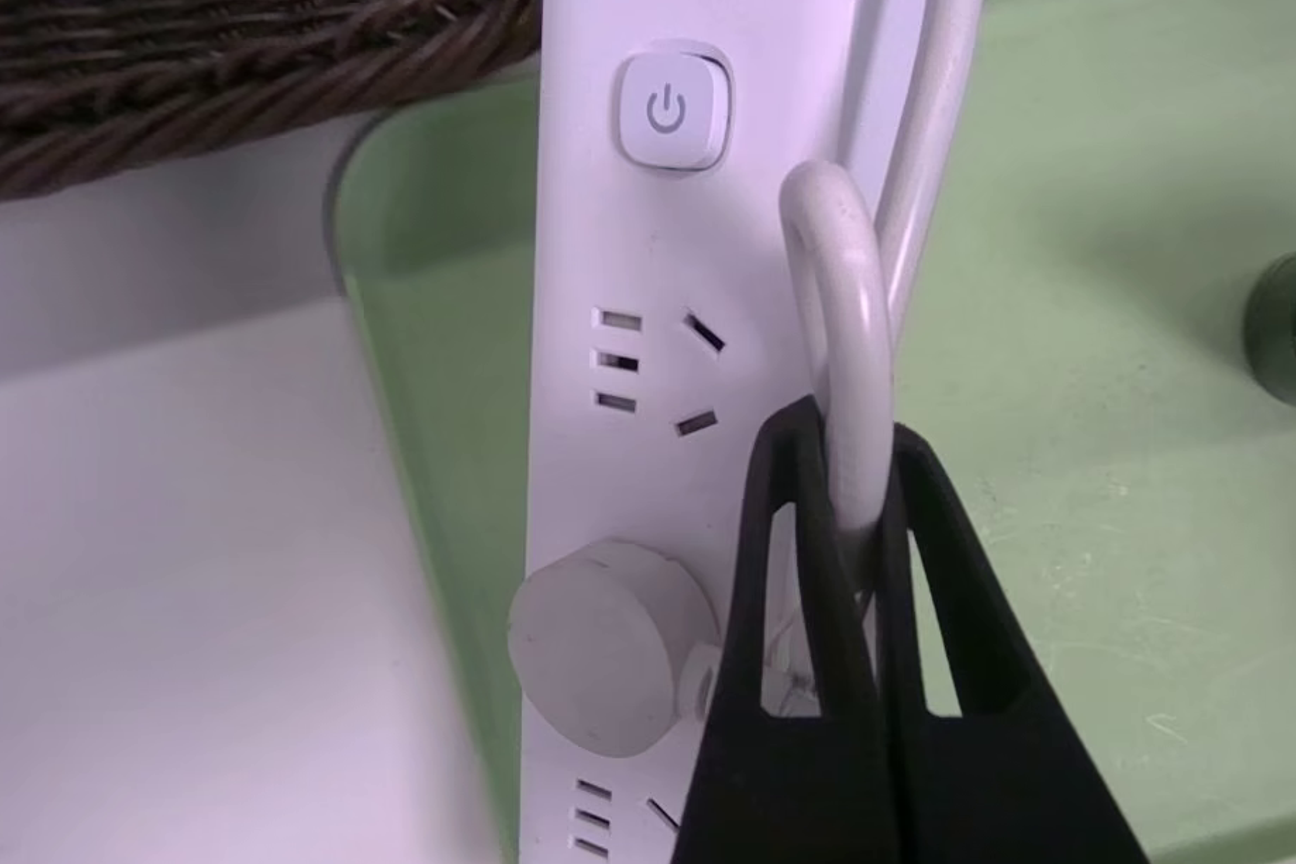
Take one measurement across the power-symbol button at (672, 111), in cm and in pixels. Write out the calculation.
Real span ~ 1.9 cm
Opposite edges: (669, 168), (677, 52)
Apparent span = sqrt((677 - 669)**2 + (168 - 52)**2) = 116 px
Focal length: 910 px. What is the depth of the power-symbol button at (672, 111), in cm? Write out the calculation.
Distance = focal length * real span / apparent span = 910 * 1.9 / 116 = 14.9 cm
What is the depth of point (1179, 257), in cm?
26.4
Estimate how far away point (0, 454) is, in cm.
25.5
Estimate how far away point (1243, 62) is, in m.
0.26
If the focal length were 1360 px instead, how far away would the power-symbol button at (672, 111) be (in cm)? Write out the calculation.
Distance = focal length * real span / apparent span = 1360 * 1.9 / 116 = 22.3 cm
